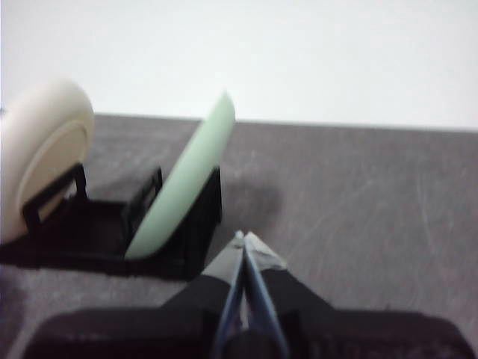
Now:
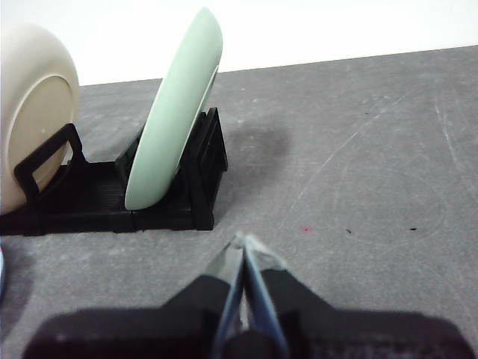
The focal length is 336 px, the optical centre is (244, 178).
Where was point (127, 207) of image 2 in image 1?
[127, 256]
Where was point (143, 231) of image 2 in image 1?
[135, 277]
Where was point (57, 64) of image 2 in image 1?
[79, 114]
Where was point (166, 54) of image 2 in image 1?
[174, 96]
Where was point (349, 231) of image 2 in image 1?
hidden
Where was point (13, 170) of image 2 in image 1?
[22, 207]
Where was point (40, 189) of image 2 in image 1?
[41, 222]
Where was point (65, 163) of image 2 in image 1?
[67, 197]
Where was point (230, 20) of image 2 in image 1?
[238, 75]
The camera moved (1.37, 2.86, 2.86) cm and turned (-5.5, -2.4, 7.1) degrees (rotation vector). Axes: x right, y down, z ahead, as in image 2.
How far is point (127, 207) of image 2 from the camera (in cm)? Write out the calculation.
In image 1: (127, 256)
Lens distortion: small
Corrected for the turn = (127, 256) rotated by (5.5, 2.4, -7.1) degrees = (153, 234)
Shift in y = 234 − 207 = 27 px
Pixels from centre = 234 − 178 = 56 px
Depth = (focal length × move down − pixels from centre × move ahead) ÷ shift = (336 × 2.86 − 56 × 2.86) ÷ 27 = (960.96 − 160.16) ÷ 27 = 800.8 ÷ 27 = 29.7 cm
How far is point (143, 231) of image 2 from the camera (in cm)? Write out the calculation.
In image 1: (135, 277)
Lens distortion: small
Corrected for the turn = (135, 277) rotated by (5.5, 2.4, -7.1) degrees = (163, 253)
Shift in y = 253 − 231 = 22 px
Pixels from centre = 253 − 178 = 75 px
Depth = (focal length × move down − pixels from centre × move ahead) ÷ shift = (336 × 2.86 − 75 × 2.86) ÷ 22 = (960.96 − 214.5) ÷ 22 = 746.46 ÷ 22 = 33.9 cm
